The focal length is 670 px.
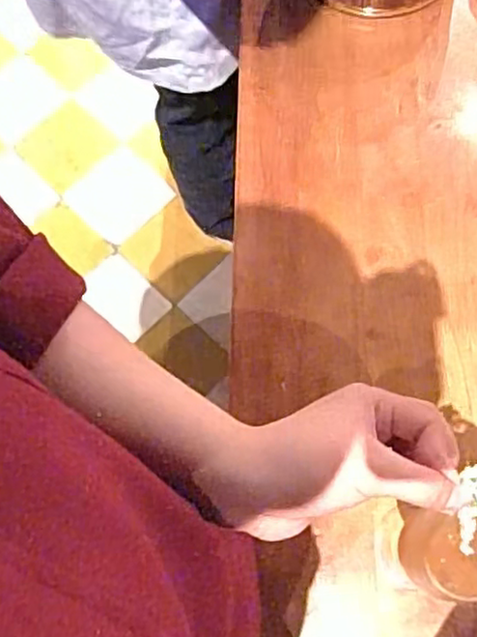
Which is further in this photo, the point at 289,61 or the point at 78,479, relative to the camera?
the point at 289,61

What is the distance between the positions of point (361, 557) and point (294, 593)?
6.2 centimetres

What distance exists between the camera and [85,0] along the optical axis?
0.74 meters

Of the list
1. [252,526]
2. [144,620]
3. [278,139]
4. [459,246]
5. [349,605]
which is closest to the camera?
[144,620]

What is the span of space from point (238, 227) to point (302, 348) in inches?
5.33

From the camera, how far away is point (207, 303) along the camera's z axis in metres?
1.57

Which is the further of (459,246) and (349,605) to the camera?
(459,246)

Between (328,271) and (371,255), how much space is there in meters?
0.04

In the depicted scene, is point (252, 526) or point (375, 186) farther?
point (375, 186)

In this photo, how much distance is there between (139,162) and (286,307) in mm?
1095

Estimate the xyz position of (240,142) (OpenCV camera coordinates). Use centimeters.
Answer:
(0.5, -18.0, 68.3)

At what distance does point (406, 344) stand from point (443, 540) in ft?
0.91

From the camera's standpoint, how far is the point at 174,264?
1.61 meters

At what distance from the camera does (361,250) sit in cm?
63.4

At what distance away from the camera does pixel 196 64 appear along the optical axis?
2.754 ft

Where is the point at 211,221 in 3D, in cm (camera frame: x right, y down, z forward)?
(-5.0, -20.6, 143.2)

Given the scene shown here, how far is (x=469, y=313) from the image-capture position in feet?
1.98

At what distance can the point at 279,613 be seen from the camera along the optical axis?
543 mm

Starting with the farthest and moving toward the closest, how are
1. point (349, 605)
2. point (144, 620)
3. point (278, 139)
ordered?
point (278, 139), point (349, 605), point (144, 620)

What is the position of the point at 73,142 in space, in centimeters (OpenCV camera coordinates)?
(-38.7, -42.7, 167.6)

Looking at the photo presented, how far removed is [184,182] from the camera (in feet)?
4.24

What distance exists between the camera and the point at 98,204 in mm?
1642

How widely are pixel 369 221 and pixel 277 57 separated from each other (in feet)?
0.71
